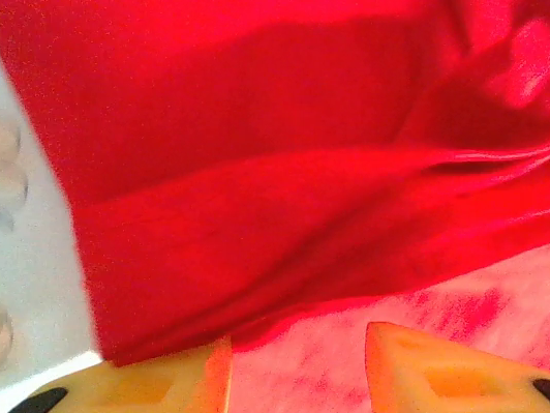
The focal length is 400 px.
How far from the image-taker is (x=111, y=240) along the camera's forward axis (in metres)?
0.094

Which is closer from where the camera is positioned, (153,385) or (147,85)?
(153,385)

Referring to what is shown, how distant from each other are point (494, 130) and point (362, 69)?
0.138 ft

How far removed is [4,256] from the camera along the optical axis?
0.091 m

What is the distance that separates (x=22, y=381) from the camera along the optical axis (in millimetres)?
96

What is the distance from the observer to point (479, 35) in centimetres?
10.9

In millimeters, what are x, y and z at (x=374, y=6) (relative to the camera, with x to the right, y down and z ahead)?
(27, -53, 104)

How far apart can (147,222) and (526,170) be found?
4.24 inches

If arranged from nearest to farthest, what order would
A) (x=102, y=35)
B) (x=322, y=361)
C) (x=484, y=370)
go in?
(x=484, y=370) → (x=102, y=35) → (x=322, y=361)

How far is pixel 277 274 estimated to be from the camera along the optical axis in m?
0.099

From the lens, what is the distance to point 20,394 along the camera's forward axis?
0.097 meters

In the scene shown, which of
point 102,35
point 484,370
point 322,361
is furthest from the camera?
point 322,361

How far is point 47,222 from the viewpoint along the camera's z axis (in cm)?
9.3

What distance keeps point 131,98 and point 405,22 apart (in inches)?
2.92

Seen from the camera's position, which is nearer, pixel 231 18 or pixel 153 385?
pixel 153 385

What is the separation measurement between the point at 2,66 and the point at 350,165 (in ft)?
0.265

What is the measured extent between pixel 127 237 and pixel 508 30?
11.7 centimetres

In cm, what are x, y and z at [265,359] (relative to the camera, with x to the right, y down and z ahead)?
(-0.3, 4.2, 11.3)

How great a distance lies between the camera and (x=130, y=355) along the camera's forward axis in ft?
0.252

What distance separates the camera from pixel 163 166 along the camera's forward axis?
0.097 m

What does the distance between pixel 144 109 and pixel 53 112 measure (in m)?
0.019

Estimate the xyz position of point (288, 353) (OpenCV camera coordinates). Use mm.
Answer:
(4, 41, 114)
